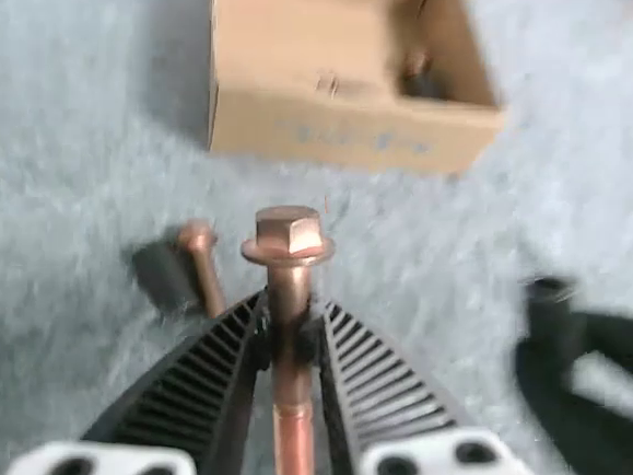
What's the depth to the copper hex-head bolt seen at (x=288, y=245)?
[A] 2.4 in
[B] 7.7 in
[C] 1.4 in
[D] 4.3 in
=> [D]
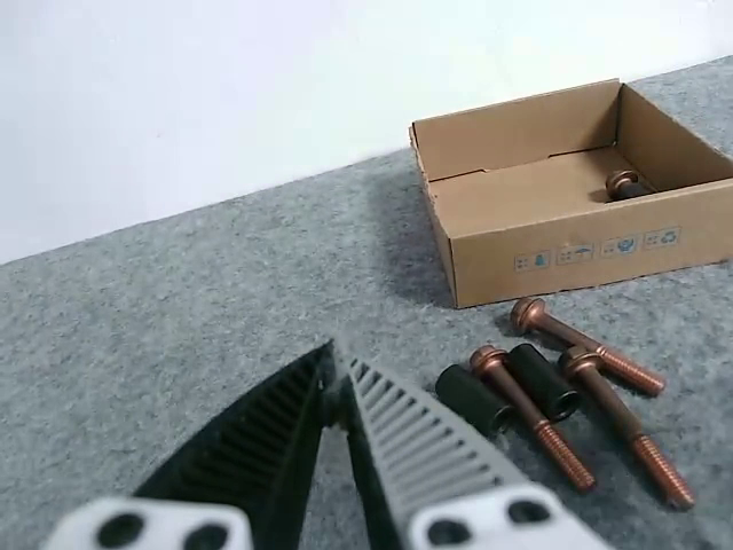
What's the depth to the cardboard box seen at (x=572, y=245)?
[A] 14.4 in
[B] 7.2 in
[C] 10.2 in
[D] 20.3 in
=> [C]
